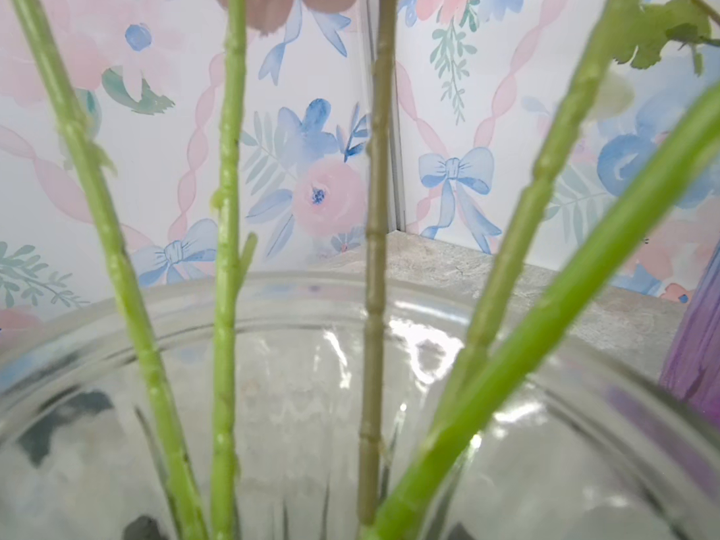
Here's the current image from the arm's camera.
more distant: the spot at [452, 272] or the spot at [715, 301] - the spot at [452, 272]
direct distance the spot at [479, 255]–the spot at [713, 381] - 353 mm
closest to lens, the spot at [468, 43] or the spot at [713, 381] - the spot at [713, 381]
